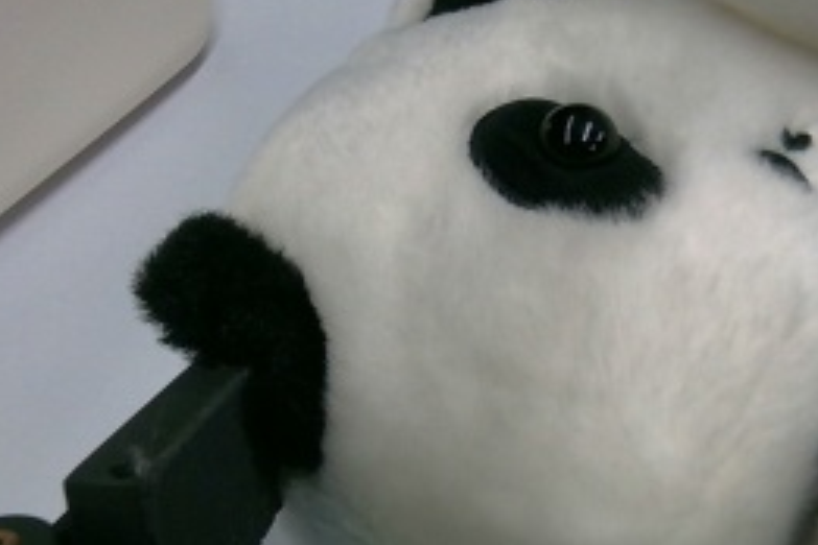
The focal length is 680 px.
[request] Trimming the picture strip by strip from its bottom, does the plush panda located at column 546, row 270 survive longer than the glossy black eye located at column 556, row 161?
[reply] No
[request] From which side should air be blown at the glossy black eye located at column 556, row 161 to move it toward the photo's middle, right or left?
[reply] Right
[request] If the photo is revealed on screen with a downward wipe, which of the plush panda located at column 546, row 270 or the glossy black eye located at column 556, row 161 shows up first?
[reply] The glossy black eye
[request] Pushing it toward the image centre, which direction does the glossy black eye located at column 556, row 161 go: right or left?
[reply] Left
